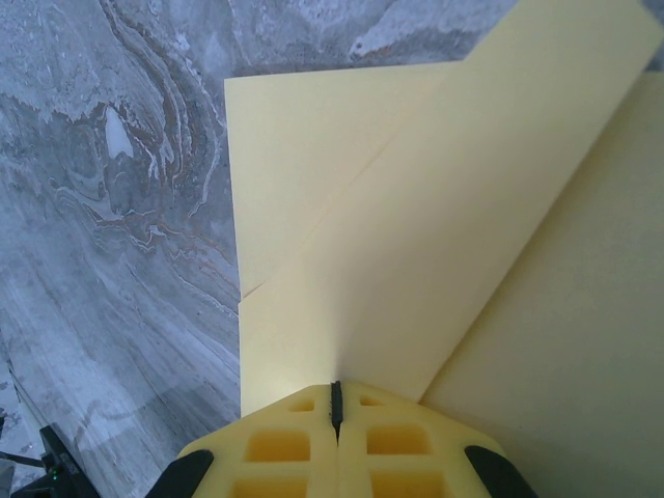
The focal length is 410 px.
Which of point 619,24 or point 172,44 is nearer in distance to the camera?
point 619,24

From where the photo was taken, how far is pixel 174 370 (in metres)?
0.162

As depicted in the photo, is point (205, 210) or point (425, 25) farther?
point (205, 210)

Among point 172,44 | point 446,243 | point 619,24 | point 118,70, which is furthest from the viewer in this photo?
point 118,70

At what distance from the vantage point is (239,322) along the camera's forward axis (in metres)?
0.119

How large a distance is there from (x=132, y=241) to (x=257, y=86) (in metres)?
0.099

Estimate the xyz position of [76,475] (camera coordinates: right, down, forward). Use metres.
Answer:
(-0.253, 0.222, 0.394)

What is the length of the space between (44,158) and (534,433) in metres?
0.248

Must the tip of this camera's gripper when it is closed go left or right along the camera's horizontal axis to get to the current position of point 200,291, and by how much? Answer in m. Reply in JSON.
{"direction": "left", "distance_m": 0.044}

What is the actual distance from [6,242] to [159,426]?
0.877ft

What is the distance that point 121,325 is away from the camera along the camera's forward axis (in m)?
0.194

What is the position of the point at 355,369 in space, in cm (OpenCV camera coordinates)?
(0.5, 2.7, 9.0)

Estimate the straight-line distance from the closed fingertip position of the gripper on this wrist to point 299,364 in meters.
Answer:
0.016

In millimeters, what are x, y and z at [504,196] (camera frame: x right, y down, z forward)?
(25, -8, 59)

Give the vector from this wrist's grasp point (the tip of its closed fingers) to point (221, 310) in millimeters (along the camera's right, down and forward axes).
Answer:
(-35, -17, 31)

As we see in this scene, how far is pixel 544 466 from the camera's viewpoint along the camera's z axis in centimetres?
6.5

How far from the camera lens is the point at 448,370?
0.074m

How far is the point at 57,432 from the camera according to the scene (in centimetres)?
43.7

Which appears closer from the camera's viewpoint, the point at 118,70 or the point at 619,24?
the point at 619,24

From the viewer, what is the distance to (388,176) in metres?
0.072

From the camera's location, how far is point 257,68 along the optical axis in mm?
87

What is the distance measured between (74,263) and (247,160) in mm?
178

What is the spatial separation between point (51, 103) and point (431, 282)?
0.195 m

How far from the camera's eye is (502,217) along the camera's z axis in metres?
0.060

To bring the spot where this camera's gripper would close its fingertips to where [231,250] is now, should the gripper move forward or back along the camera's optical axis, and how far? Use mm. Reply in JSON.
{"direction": "forward", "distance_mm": 18}

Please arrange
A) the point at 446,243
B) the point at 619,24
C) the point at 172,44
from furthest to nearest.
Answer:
the point at 172,44
the point at 446,243
the point at 619,24

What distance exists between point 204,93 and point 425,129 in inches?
2.48
